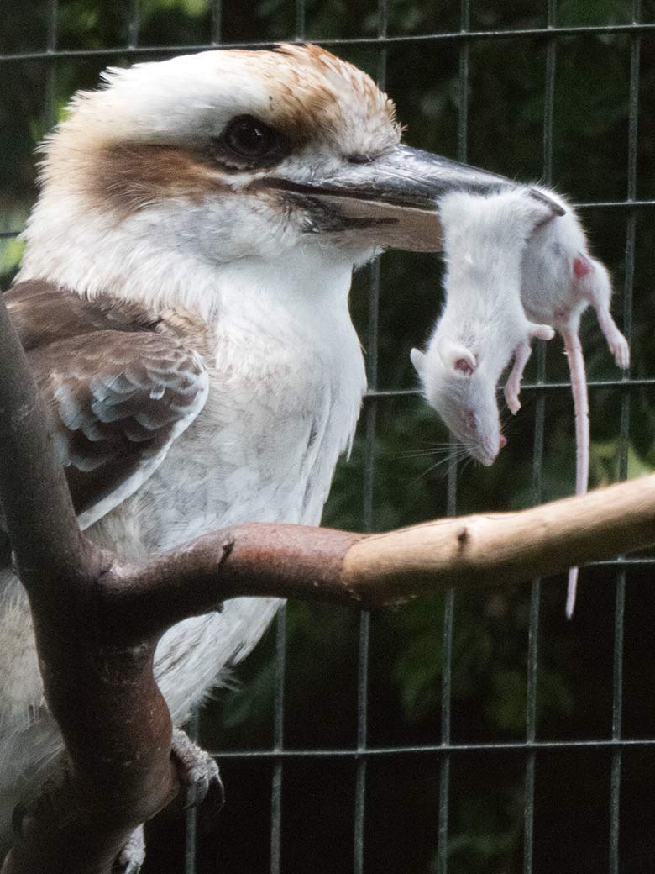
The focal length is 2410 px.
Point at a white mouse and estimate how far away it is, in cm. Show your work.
Position in the image: (541, 299)
Opposite edges: (516, 191), (568, 617)
Size in the image = sqrt((568 - 516)^2 + (617 - 191)^2) = 429 px
Physical size: about 13.3 cm
Distance = focal length * physical size / size in the image = 2410 * 13.3 / 429 = 74.7 cm
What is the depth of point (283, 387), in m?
0.755
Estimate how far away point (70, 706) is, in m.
0.643
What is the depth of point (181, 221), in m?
0.780
